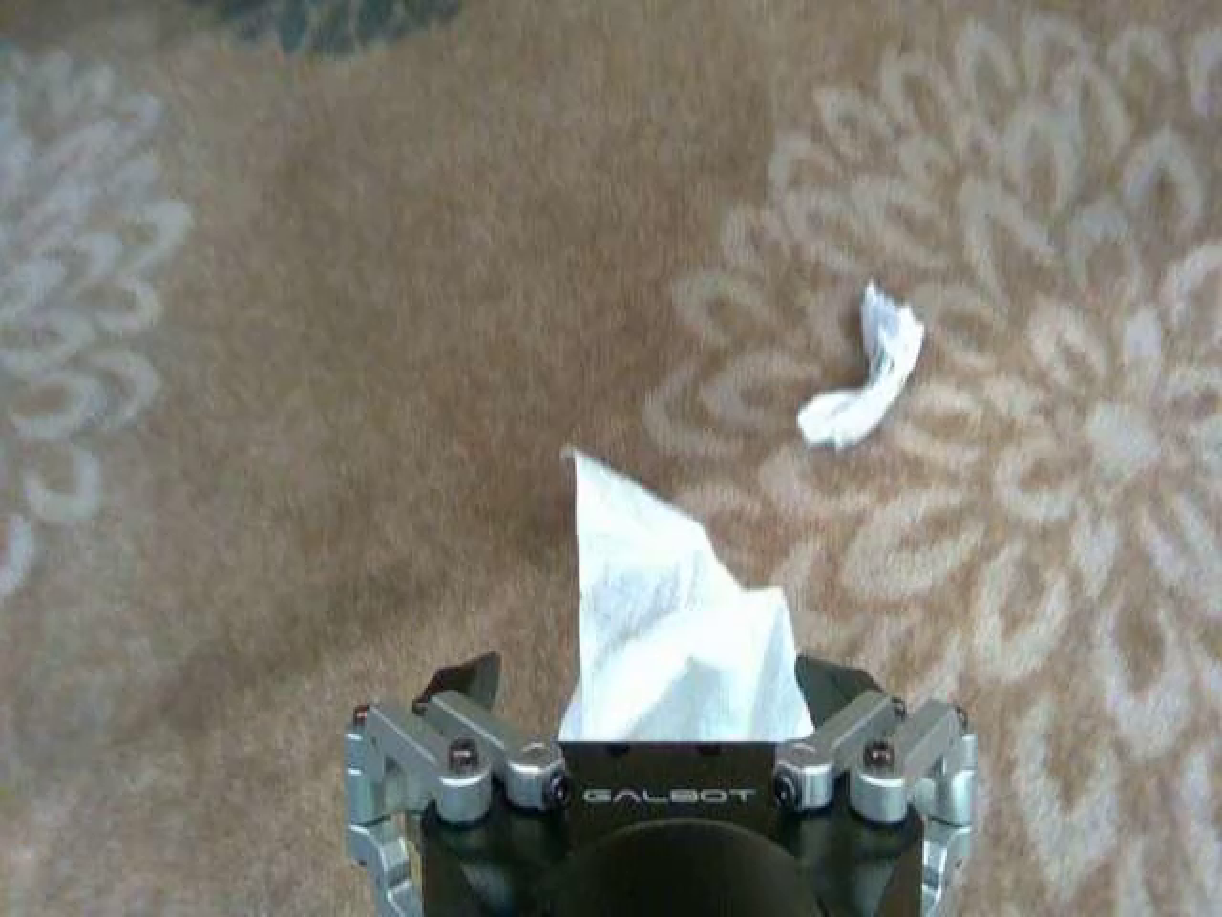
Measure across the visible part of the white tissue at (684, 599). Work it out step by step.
Actual size ≈ 9.3 cm
Edges: (579, 595), (787, 604)
Apparent size = √((787 - 579)² + (604 - 595)²) = 208 px
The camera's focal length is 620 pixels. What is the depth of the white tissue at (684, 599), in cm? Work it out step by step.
Distance = focal length · actual size / apparent size = 620 · 9.3 / 208 = 27.7 cm
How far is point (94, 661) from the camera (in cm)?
32.7
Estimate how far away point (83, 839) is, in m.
0.30
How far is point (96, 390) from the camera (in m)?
0.38
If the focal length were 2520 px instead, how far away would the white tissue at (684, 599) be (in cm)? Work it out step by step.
Distance = focal length · actual size / apparent size = 2520 · 9.3 / 208 = 112.7 cm
